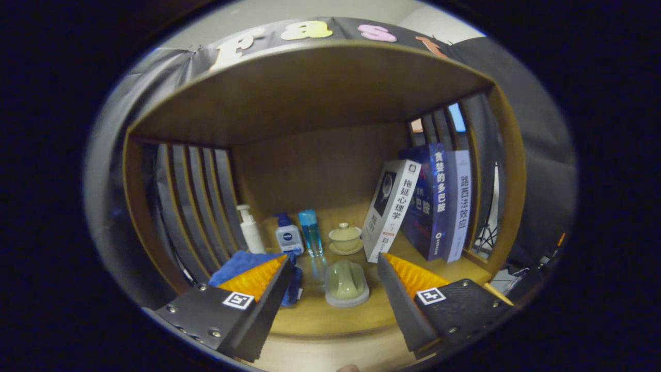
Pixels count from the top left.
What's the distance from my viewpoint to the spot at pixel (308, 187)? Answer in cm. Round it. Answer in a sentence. From the lens, the spot at pixel (308, 187) is about 44 cm away.
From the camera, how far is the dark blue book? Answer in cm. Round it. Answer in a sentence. The camera is separated from the dark blue book by 28 cm.
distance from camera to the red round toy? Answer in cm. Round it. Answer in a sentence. I don't see the red round toy anywhere in the frame.
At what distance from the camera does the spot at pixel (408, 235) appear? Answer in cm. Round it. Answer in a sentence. The spot at pixel (408, 235) appears at a camera distance of 41 cm.
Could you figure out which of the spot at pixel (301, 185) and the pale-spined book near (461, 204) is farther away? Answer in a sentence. Out of the spot at pixel (301, 185) and the pale-spined book near (461, 204), the one further from the camera is the spot at pixel (301, 185).
